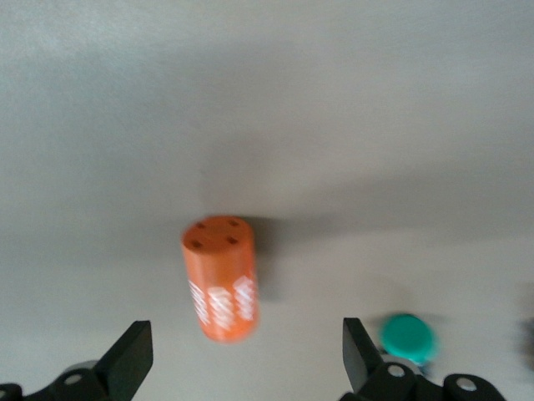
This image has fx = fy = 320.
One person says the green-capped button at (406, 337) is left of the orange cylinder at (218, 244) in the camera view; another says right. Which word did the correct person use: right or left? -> right
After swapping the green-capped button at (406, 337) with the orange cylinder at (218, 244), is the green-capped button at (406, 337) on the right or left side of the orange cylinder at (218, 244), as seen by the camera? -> left
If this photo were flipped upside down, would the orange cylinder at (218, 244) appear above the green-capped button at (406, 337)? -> no
